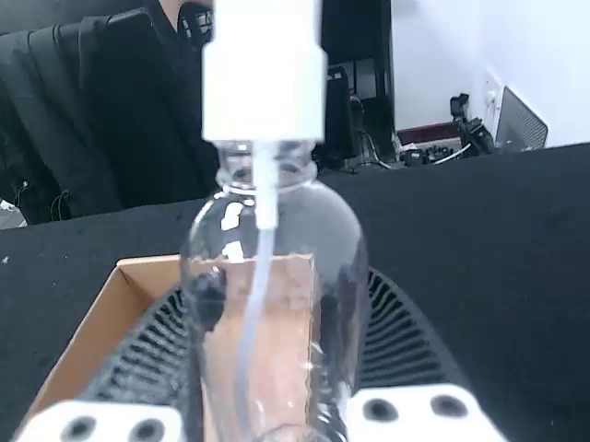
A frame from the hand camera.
Between point (x=65, y=66) and the box @ (x=111, y=318), how far is it?
A. 130 cm B. 79 cm C. 214 cm D. 48 cm
D. 48 cm
Determine whether the box @ (x=111, y=318) is located at a distance greater than 50 cm from the camera.
A. No B. Yes
A. No
If you measured from the camera, would point (x=24, y=264) or point (x=50, y=117) be closer?
A. point (x=24, y=264) B. point (x=50, y=117)
A. point (x=24, y=264)
